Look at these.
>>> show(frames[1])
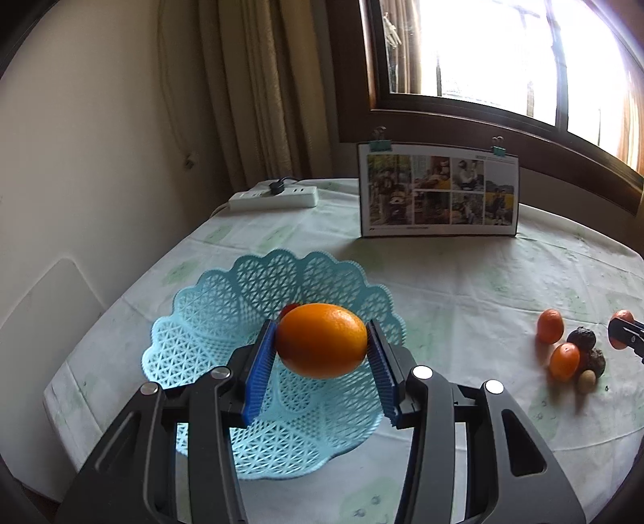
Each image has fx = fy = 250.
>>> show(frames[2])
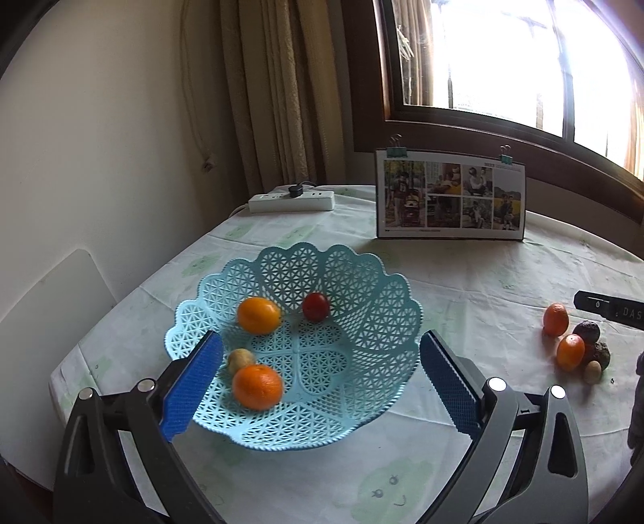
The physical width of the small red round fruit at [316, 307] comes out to 3 centimetres.
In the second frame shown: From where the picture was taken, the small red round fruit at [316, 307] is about 25 centimetres away.
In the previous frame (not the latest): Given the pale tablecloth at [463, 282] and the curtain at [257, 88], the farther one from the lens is the curtain.
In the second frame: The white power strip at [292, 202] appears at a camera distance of 50 centimetres.
